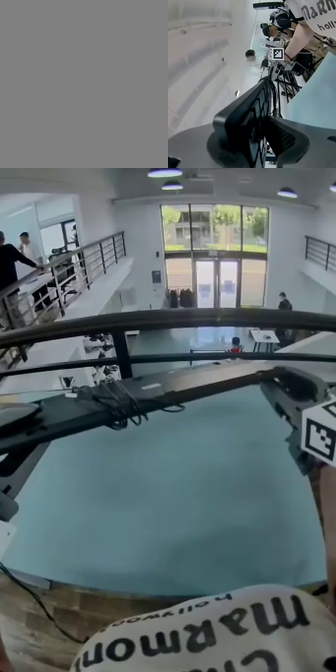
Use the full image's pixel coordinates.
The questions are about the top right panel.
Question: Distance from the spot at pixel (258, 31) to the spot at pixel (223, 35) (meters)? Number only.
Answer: 2.21

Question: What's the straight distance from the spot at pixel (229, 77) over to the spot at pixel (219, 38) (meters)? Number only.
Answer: 3.49

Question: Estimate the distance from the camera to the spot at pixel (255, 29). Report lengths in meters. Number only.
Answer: 4.06

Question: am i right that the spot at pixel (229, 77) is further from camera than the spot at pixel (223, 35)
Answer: yes

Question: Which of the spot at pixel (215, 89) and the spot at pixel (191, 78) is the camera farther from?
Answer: spot at pixel (215, 89)

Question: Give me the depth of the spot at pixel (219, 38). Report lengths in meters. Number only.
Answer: 3.49

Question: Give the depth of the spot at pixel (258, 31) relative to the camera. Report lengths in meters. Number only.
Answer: 4.16

